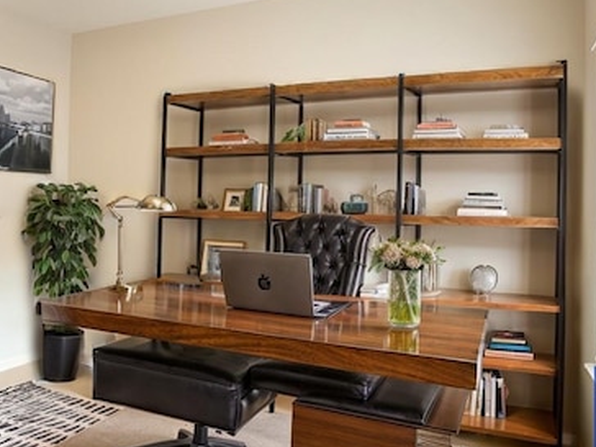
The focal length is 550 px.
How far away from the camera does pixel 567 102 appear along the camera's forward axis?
2.97 meters

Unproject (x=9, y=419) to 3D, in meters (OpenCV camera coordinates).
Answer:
(-1.69, 1.14, 3.10)

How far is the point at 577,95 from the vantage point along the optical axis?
3.03m

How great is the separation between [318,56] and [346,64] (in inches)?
8.0

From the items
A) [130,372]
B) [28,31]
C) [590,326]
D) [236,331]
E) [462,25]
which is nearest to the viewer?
[236,331]

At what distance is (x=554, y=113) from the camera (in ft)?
10.3

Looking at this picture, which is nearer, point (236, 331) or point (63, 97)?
point (236, 331)

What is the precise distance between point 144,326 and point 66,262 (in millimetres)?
2279

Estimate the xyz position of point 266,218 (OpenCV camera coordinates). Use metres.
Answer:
(-0.21, -0.03, 3.43)

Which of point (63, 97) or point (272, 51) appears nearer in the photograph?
point (272, 51)

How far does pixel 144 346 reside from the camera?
7.70ft

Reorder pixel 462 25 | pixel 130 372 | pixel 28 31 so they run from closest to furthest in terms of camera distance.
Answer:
pixel 130 372
pixel 462 25
pixel 28 31

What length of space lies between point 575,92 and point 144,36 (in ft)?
9.78

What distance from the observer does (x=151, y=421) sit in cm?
317

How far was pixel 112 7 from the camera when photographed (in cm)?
382

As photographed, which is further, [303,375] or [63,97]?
[63,97]

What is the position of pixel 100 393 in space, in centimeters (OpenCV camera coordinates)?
(-84, 72, 228)

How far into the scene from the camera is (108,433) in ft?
9.72

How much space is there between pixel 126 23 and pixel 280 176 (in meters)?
1.84

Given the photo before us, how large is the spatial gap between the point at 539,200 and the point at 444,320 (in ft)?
4.56

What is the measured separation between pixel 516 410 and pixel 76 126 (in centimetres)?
377

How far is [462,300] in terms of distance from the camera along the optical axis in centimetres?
296

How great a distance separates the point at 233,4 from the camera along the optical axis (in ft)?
12.5
